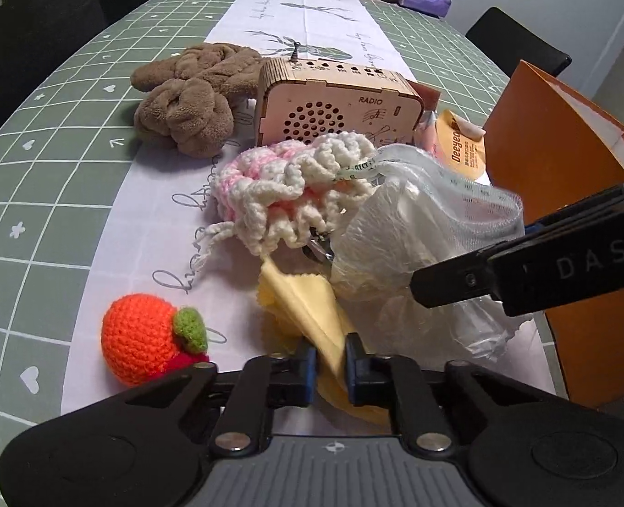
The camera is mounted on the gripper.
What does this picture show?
A black robot gripper reaches over a table with a green-and-white grid covering, where assorted items such as a crocheted orange ball, a wooden radio, fabric pieces and an orange-brown box are laid out.
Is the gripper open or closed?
Mostly closed, with a small gap
which is deeper pixel x=504, y=476 or the orange crochet fruit @ x=145, y=335
The orange crochet fruit @ x=145, y=335.
Give me the range from the camera to the yellow cloth @ x=306, y=307.
Approximately 13.7 centimetres.
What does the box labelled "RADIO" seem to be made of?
Wood
For my depth test, please say which of the wooden radio @ x=338, y=106 and pixel x=481, y=404 is the farther object.
The wooden radio @ x=338, y=106.
